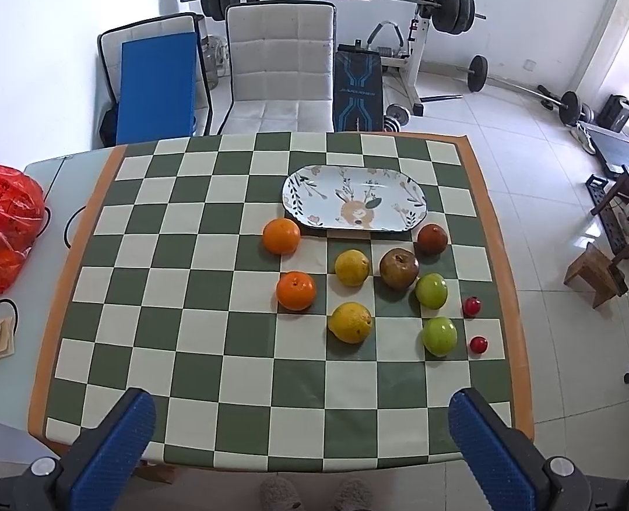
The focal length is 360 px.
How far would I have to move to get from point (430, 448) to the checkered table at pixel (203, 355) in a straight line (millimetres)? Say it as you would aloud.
three hundred seventy-one millimetres
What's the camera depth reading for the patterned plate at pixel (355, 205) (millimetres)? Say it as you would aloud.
six hundred sixty-one millimetres
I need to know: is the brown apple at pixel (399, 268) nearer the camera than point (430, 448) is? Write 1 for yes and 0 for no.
0
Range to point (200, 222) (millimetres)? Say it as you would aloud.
six hundred forty millimetres
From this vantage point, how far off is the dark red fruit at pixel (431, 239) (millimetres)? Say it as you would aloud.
five hundred eighty-six millimetres
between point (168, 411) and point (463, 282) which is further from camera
point (463, 282)
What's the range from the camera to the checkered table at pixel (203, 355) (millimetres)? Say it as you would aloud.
five hundred twelve millimetres
